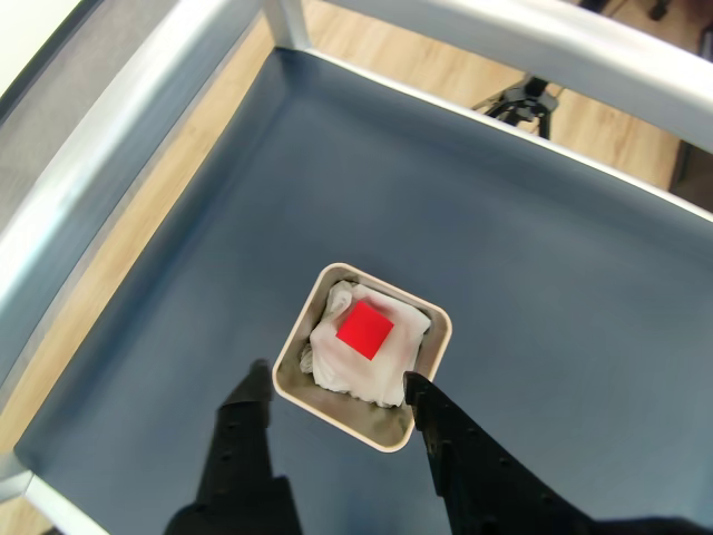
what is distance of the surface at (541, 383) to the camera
approx. 9 inches

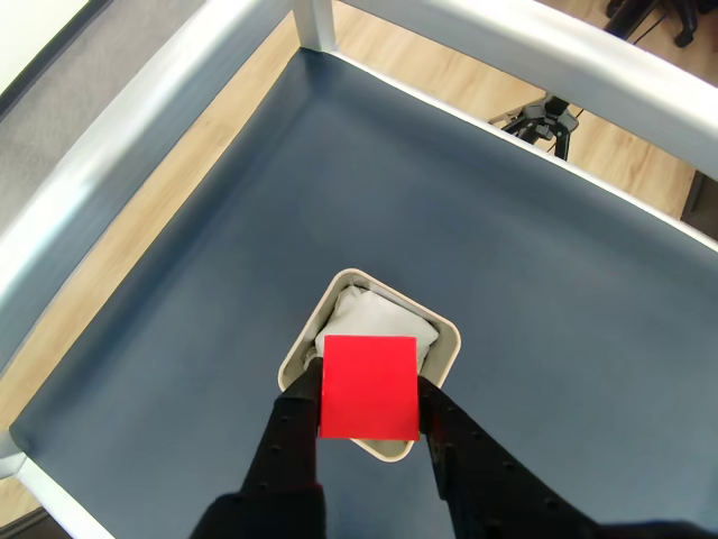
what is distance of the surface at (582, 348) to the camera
approx. 9 inches

